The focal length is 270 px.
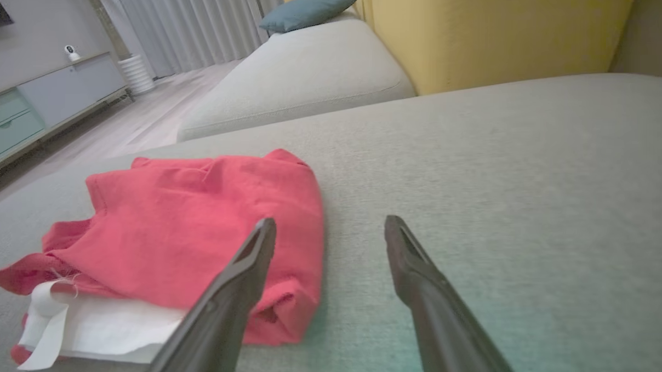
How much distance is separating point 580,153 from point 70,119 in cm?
293.1

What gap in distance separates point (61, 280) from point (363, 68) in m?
0.618

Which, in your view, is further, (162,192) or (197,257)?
(162,192)

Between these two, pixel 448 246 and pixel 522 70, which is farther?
pixel 522 70

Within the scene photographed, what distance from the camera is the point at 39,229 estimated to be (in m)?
0.278

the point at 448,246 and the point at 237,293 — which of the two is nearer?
the point at 237,293

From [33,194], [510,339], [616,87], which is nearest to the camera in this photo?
[510,339]

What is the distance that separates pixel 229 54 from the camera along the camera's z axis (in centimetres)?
349.6

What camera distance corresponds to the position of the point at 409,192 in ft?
0.663

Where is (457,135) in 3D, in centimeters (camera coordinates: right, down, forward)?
(11.8, -4.7, 25.7)

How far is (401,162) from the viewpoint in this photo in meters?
0.234

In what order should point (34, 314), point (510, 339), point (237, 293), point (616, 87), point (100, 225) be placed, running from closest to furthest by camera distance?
1. point (237, 293)
2. point (510, 339)
3. point (34, 314)
4. point (100, 225)
5. point (616, 87)

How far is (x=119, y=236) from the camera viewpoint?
0.174 meters

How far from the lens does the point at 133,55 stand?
305.1cm

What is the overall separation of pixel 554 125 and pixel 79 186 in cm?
56.1

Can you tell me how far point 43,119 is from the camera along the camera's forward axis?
184.3 cm

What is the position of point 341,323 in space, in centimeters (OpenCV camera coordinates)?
(0.5, 7.2, 13.7)

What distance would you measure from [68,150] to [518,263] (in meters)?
2.657

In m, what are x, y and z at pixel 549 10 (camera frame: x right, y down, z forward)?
(0.326, -0.262, 0.406)

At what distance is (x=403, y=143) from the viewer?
0.857 feet

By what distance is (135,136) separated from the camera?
178.6 cm

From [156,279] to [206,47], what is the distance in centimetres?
403.8

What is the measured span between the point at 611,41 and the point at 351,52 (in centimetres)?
52.4
